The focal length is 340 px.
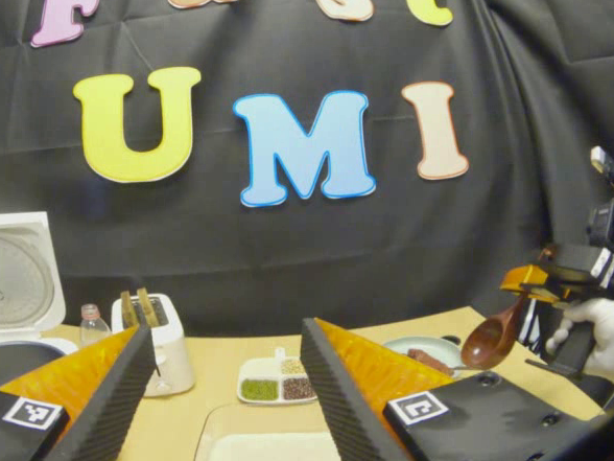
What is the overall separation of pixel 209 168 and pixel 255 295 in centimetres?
43.3

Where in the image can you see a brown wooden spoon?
[494, 338]

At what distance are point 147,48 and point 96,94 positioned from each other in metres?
0.216

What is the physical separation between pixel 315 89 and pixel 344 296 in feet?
2.281

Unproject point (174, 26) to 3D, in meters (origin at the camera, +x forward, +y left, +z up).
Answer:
(0.735, 0.353, 0.665)

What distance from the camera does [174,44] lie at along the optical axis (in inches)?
29.49

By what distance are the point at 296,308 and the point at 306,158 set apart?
502mm

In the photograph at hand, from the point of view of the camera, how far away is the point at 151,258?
2.816 ft

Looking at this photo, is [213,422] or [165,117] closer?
[213,422]

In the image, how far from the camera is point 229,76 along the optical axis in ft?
2.652

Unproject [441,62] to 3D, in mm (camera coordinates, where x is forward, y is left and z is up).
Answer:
(928, -491, 595)

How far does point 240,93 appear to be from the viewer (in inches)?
32.50

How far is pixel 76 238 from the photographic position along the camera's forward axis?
78.5cm

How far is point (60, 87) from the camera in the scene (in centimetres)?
68.0

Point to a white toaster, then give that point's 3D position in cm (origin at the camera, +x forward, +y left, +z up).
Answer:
[168, 350], at (56.3, 24.4, -27.1)

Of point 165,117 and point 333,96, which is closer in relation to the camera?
point 165,117

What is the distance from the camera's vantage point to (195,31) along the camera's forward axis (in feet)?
2.475

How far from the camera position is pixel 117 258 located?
832 mm

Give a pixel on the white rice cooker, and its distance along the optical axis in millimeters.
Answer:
(3, 355), 391 millimeters

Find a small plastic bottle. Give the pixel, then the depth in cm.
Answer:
(92,324), 53.3 cm
